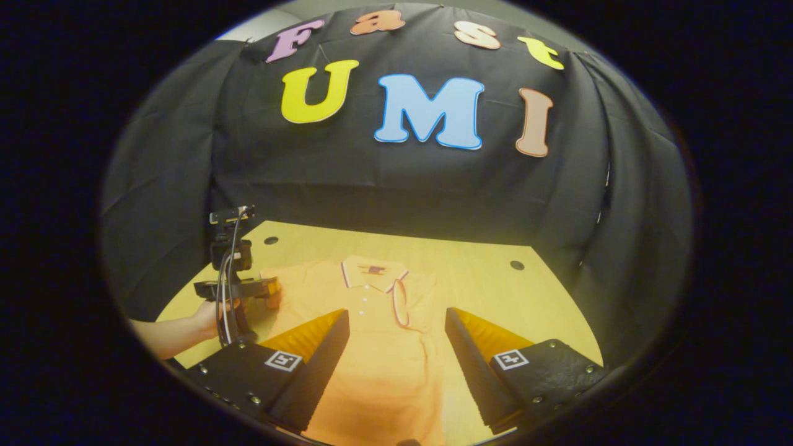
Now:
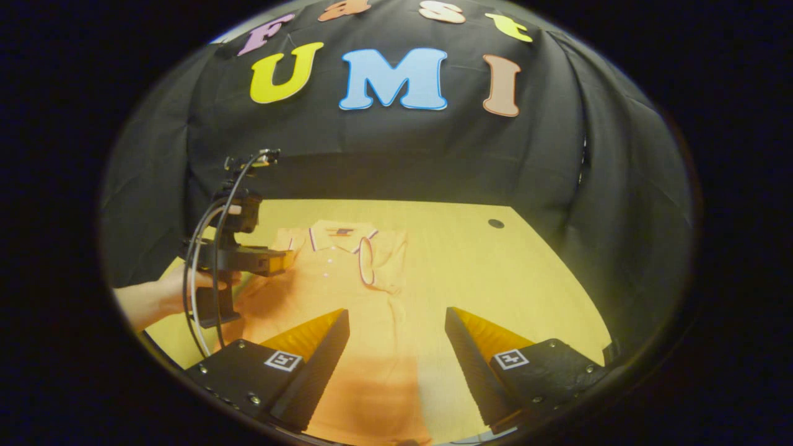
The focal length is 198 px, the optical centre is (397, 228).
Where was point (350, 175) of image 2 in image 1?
[382, 209]
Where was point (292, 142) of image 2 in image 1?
[325, 169]
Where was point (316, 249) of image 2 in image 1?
[350, 287]
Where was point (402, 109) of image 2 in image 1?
[437, 146]
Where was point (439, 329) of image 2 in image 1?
hidden
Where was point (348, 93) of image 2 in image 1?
[384, 124]
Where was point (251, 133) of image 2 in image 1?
[281, 152]
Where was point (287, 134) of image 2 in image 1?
[319, 159]
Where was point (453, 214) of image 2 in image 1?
[478, 254]
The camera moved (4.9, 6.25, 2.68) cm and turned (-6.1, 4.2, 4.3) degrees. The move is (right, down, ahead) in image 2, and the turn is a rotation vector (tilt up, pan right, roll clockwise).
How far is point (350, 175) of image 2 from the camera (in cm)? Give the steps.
Same point in image 1: (382, 209)
Lens distortion: too large to triangulate
Estimated depth ≈ 64.8 cm
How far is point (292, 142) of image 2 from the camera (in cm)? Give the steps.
Same point in image 1: (325, 169)
Lens distortion: too large to triangulate
Estimated depth ≈ 57.5 cm
